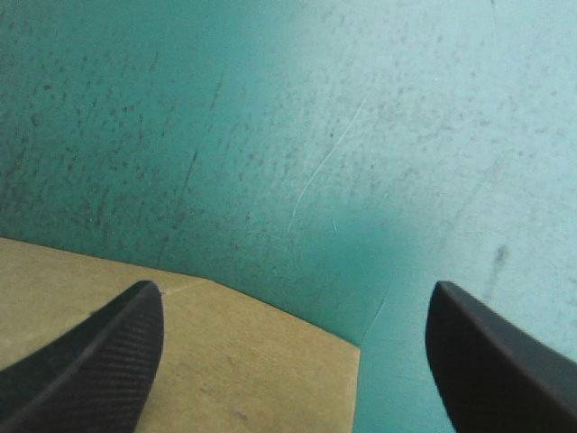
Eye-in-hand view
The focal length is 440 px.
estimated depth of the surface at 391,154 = 26.6 centimetres.
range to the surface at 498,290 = 25.4 centimetres.
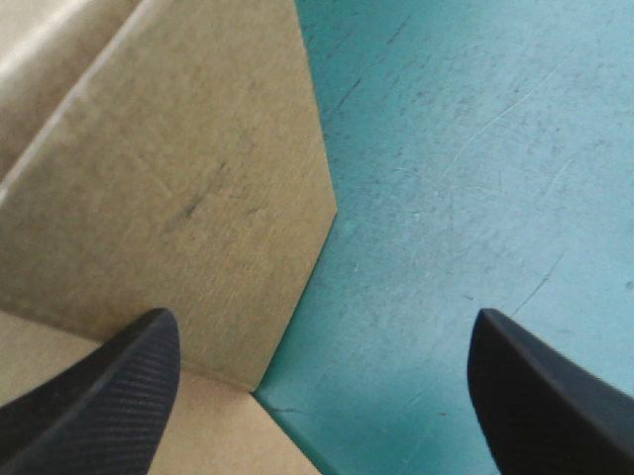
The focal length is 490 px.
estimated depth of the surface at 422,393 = 22.8 centimetres.
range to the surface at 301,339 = 24.4 centimetres.
